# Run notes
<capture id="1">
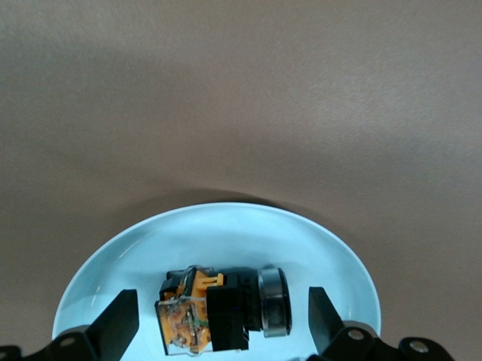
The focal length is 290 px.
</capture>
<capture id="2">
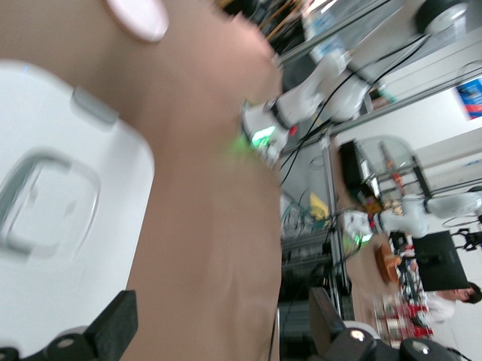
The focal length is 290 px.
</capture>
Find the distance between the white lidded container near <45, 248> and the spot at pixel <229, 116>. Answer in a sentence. That's roughly 794 mm.
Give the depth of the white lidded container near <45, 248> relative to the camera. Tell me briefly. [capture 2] Estimated at 317 mm.
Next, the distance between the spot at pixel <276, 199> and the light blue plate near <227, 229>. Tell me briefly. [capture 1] Approximately 32 mm.
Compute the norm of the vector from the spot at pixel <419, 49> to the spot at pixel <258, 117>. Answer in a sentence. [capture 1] It comes to 88 mm.
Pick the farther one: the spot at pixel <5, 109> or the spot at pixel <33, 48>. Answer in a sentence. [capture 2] The spot at pixel <33, 48> is deeper.
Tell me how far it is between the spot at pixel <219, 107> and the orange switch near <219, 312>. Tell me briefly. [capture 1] Just about 101 mm.
